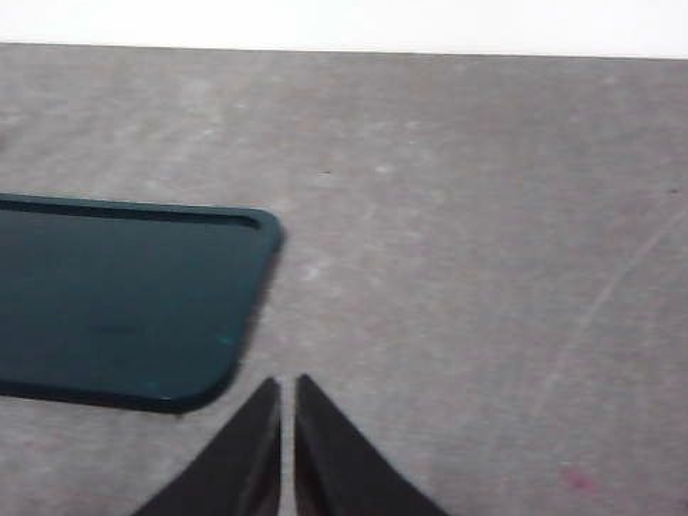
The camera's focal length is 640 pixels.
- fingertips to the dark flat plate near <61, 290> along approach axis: 209 millimeters.
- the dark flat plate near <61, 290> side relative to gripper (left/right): Left.
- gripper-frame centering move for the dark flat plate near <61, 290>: 120 millimeters left / 76 millimeters down.
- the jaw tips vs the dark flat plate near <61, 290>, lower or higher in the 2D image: Lower.
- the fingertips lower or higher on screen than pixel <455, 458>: Higher.
